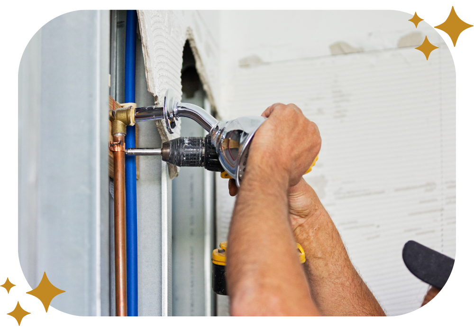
A grasp on the copper pipe located at (120, 227) requires a jaw opening of about 0.015 meters.
The brass fitting located at (122, 119) has a width of 0.043 meters.
A gripper closing on the blue pex pipe located at (130, 168) needs an opening of about 0.015 meters.
